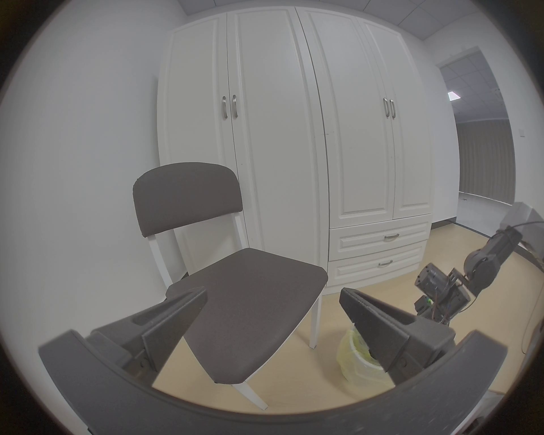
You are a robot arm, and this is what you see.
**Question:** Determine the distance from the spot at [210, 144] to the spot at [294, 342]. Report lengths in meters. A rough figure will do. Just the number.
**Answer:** 0.98

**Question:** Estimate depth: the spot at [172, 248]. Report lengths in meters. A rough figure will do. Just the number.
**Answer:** 0.93

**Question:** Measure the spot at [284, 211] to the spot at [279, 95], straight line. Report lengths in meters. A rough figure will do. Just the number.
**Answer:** 0.52

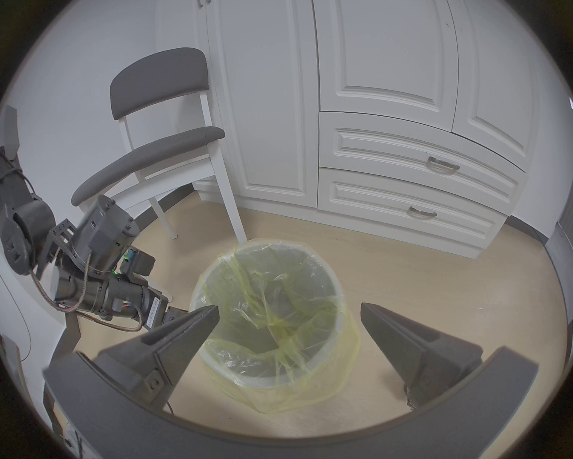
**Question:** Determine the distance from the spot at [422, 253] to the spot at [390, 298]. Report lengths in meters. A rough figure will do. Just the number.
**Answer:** 0.28

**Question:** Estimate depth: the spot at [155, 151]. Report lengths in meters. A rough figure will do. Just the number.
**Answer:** 0.21

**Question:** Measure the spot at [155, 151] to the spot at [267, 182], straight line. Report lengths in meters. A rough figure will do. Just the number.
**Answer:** 0.48

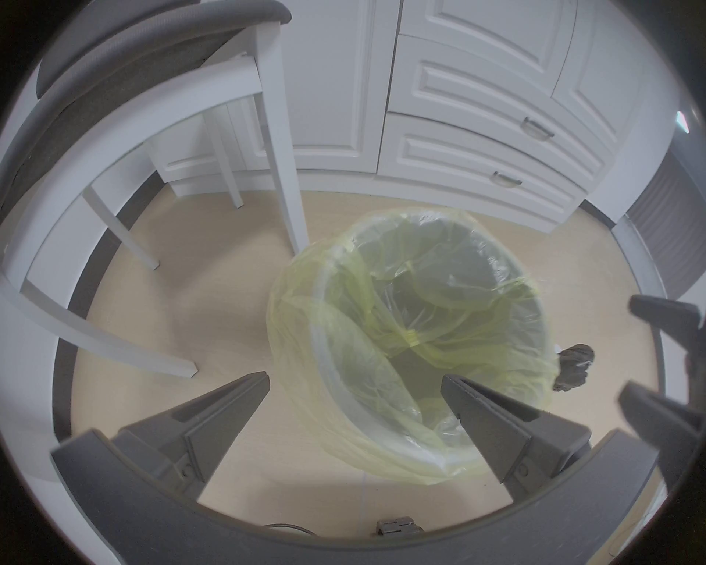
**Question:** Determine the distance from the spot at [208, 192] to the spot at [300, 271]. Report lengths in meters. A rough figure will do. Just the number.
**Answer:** 0.73

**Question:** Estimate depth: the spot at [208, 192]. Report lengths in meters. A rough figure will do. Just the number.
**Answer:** 0.58

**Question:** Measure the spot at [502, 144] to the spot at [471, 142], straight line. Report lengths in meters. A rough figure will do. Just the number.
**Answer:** 0.09

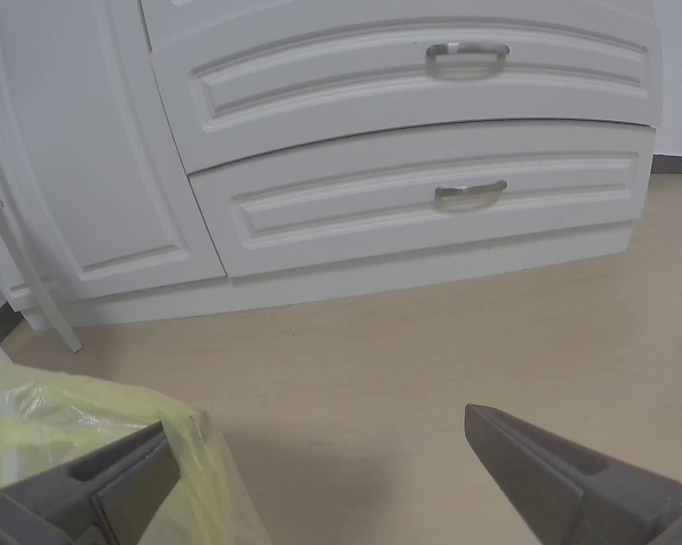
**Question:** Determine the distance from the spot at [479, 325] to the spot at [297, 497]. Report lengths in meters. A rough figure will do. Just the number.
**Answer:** 0.32

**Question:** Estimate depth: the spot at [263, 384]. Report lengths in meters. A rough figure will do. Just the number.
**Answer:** 0.36

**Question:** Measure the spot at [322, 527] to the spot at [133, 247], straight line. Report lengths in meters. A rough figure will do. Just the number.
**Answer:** 0.50

